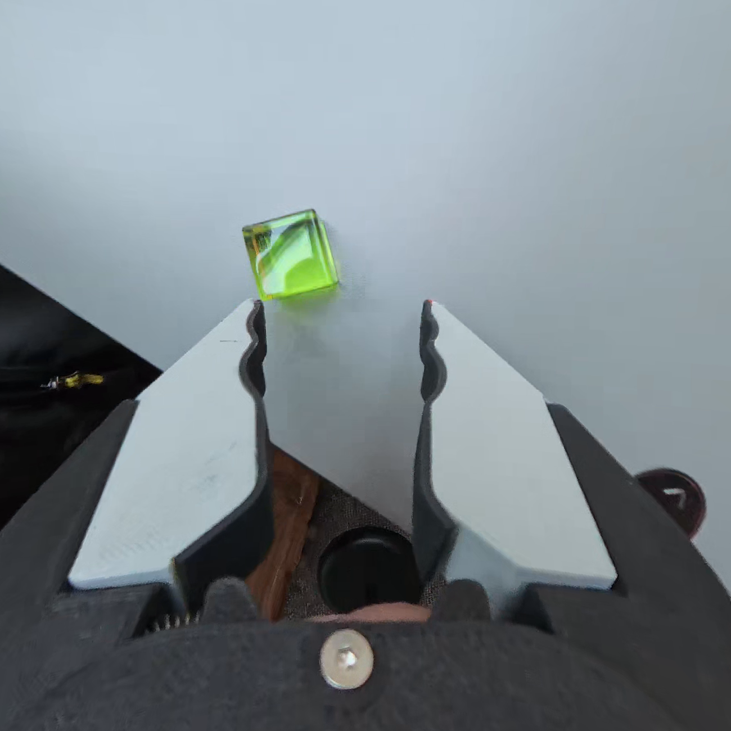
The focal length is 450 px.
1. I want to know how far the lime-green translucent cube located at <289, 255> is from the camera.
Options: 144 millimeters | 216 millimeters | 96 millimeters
144 millimeters
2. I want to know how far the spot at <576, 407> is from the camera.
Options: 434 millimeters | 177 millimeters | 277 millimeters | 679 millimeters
177 millimeters
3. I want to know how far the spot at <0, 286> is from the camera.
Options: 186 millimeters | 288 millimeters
186 millimeters
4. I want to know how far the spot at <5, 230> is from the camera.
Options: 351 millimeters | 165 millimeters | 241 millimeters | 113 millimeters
165 millimeters
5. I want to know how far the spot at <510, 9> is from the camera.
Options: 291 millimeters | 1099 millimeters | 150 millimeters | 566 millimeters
150 millimeters
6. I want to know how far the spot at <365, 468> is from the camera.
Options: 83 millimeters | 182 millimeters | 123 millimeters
182 millimeters
